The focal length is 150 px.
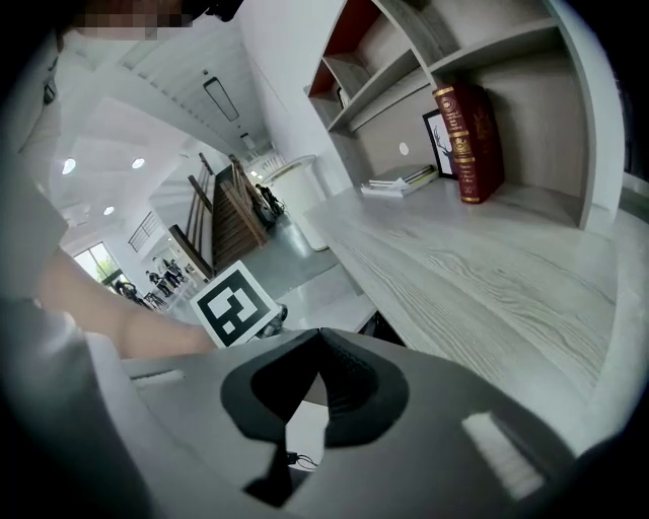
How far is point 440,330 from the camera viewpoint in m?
0.12

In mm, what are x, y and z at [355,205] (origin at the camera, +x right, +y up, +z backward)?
(121, 200, -548)

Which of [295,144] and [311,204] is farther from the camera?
[295,144]

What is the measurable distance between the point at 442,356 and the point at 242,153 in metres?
5.52

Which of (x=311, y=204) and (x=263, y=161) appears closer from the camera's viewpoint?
(x=311, y=204)

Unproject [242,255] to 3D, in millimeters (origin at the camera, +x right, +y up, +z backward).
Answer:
(-1524, 50, -2713)

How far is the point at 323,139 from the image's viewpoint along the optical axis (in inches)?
41.60

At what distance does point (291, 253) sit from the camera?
5.637ft

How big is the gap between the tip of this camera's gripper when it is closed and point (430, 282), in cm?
15.3

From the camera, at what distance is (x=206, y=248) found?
2920 mm

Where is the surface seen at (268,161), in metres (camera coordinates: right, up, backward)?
(-1.819, 3.217, -4.422)

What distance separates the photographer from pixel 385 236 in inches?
11.43

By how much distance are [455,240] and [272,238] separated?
2772mm

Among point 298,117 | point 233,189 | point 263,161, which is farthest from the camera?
point 263,161

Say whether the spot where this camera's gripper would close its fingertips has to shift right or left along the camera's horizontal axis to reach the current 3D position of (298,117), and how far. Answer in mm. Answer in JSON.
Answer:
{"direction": "left", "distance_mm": 231}

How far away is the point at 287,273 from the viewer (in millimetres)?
1398

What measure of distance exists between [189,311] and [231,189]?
216.7 cm

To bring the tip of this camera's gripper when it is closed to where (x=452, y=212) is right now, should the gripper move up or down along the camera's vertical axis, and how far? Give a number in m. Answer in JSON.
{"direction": "up", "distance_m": 0.143}

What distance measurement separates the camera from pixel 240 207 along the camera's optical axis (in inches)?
92.32

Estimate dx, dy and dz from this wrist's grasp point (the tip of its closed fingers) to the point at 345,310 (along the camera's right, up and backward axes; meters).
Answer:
(0.166, -0.322, -0.954)

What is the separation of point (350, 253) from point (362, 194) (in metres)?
0.44

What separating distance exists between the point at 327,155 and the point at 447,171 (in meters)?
1.14

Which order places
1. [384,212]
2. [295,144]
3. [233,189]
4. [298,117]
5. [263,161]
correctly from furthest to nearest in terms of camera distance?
[263,161]
[233,189]
[295,144]
[298,117]
[384,212]

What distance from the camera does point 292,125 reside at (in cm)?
145.8

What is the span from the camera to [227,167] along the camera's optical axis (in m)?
4.39

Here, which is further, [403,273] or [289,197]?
[289,197]

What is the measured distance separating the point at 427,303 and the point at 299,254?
148.4 cm
